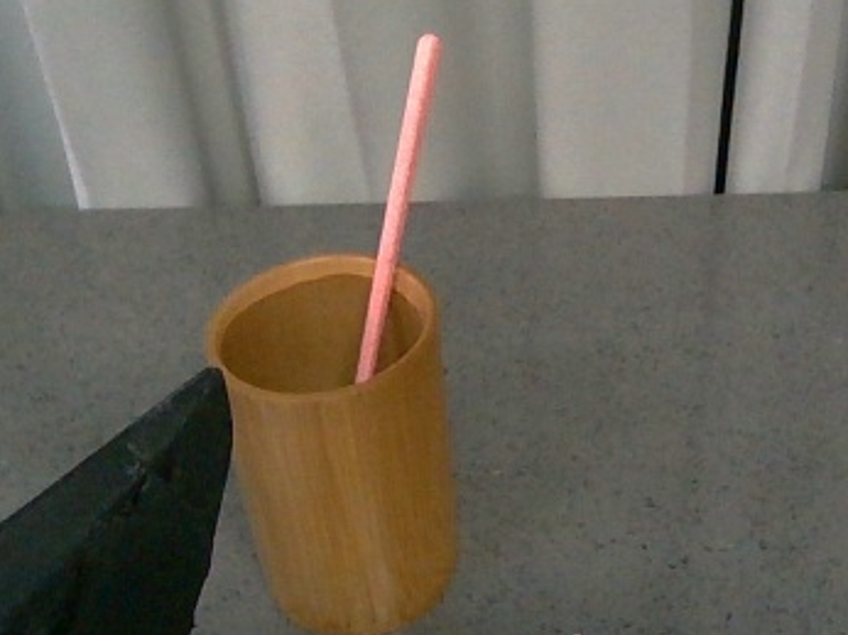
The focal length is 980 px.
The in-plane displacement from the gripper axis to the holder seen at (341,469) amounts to 7.3 centimeters left and 17.6 centimeters down.
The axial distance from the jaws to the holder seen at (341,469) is 15.6 centimeters.
